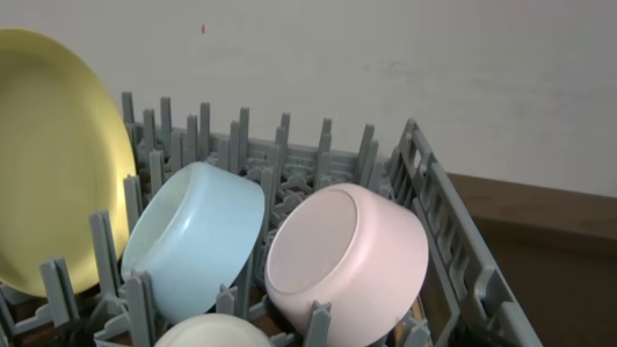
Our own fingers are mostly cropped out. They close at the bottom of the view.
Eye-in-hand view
To center the gripper on the yellow plate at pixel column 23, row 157, go left or right?
A: right
B: left
Answer: B
To center the gripper on the light blue bowl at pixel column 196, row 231, go left or right?
A: right
B: left
Answer: B
What's the forward offset of the yellow plate from the fingertips along the tool axis?
A: 28.8 centimeters
B: 18.1 centimeters
C: 45.8 centimeters
D: 11.3 centimeters
Answer: B
